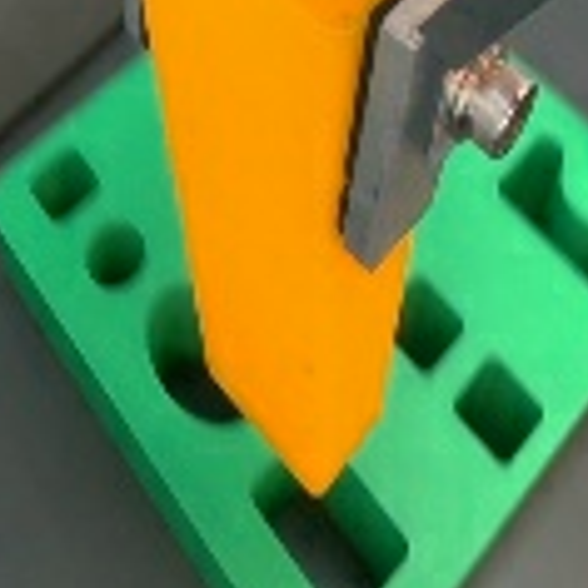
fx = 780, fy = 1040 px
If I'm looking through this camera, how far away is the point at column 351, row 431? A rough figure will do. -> Measured from the camera, the point at column 351, row 431 is 22cm away.
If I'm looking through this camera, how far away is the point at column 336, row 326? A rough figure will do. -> Measured from the camera, the point at column 336, row 326 is 17cm away.
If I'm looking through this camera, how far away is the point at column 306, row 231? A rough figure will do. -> Measured from the camera, the point at column 306, row 231 is 15cm away.
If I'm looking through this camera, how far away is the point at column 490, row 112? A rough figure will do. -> Measured from the camera, the point at column 490, row 112 is 12cm away.
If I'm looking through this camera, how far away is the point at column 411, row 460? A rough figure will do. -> Measured from the camera, the point at column 411, row 460 is 30cm away.
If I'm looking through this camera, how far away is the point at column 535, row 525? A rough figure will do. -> Measured from the camera, the point at column 535, row 525 is 34cm away.
